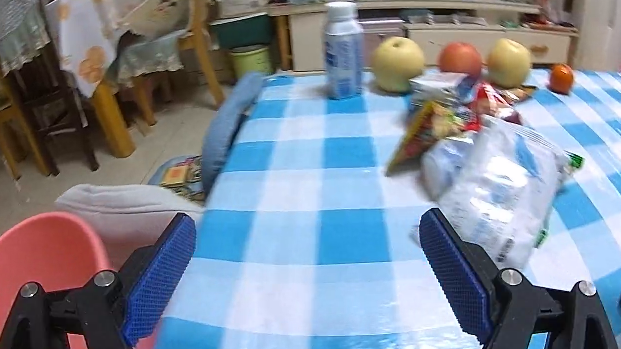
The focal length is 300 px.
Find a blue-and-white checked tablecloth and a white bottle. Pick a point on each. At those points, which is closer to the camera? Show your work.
Blue-and-white checked tablecloth: pixel (311, 170), depth ≈ 30.4 cm
White bottle: pixel (343, 49), depth ≈ 39.5 cm
Compare the depths: 30.4 < 39.5
Closer to the camera: blue-and-white checked tablecloth
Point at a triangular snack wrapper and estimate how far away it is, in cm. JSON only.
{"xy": [420, 130], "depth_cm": 25.6}
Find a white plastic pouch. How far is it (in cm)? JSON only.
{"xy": [504, 185], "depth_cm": 19.6}
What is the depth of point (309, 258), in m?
0.212
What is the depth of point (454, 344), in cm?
13.6
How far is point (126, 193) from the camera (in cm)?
27.4
